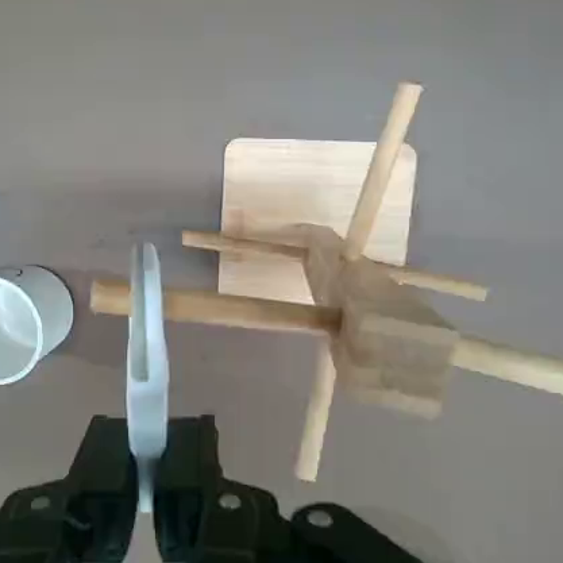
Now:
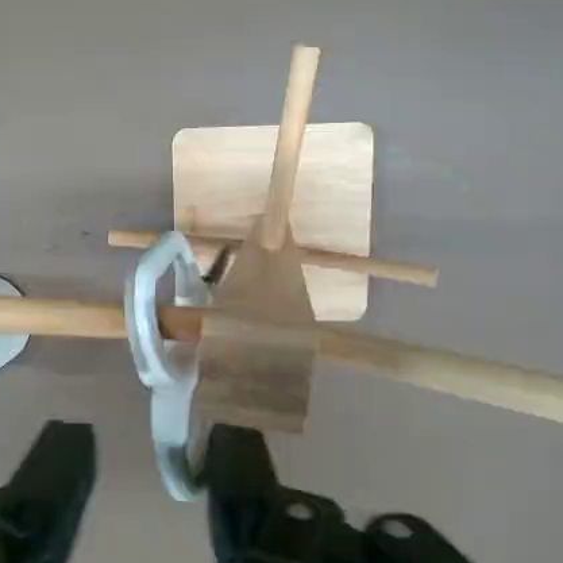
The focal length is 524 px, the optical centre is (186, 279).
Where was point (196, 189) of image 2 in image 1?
[245, 196]
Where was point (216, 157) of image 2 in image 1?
[266, 167]
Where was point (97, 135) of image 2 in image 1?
[152, 139]
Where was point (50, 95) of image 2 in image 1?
[108, 98]
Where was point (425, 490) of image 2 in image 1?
[442, 491]
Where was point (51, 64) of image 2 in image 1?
[112, 69]
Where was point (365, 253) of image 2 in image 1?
[400, 263]
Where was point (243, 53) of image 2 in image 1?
[297, 70]
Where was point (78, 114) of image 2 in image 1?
[135, 118]
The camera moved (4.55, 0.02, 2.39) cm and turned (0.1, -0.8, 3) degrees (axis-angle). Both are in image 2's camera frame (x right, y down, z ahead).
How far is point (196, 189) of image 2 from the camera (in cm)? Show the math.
In image 1: (245, 196)
Lens distortion: small
With the camera's turn undone = (245, 196) rotated by (-0.1, 0.8, -3) degrees = (248, 194)
Shift in x = 248 - 196 = 52 px
Pixels from centre = 248 - 186 = 62 px
Depth = (focal length * move right - pixels from centre * move ahead) / shift = (524 * 4.55 - 62 * 2.39) / 52 = (2384.2 - 148.18) / 52 = 2236.02 / 52 = 43.0 cm
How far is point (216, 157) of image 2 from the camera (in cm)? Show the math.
In image 1: (266, 167)
Lens distortion: small
With the camera's turn undone = (266, 167) rotated by (-0.1, 0.8, -3) degrees = (268, 163)
Shift in x = 268 - 216 = 52 px
Pixels from centre = 268 - 186 = 82 px
Depth = (focal length * move right - pixels from centre * move ahead) / shift = (524 * 4.55 - 82 * 2.39) / 52 = (2384.2 - 195.98) / 52 = 2188.22 / 52 = 42.1 cm
